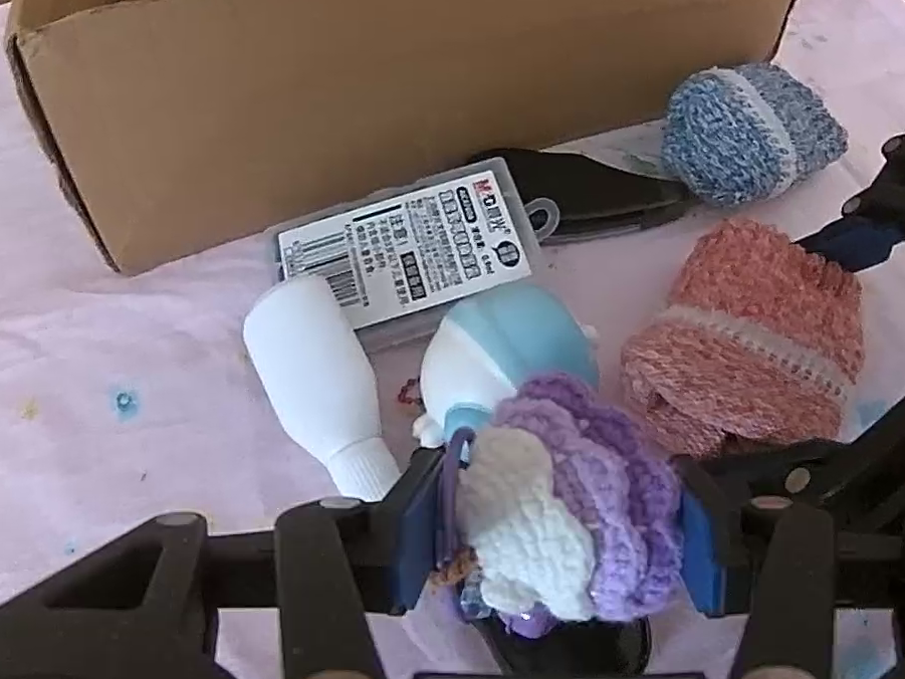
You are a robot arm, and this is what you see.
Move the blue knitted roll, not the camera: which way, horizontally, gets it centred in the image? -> left
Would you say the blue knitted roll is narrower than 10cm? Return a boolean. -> true
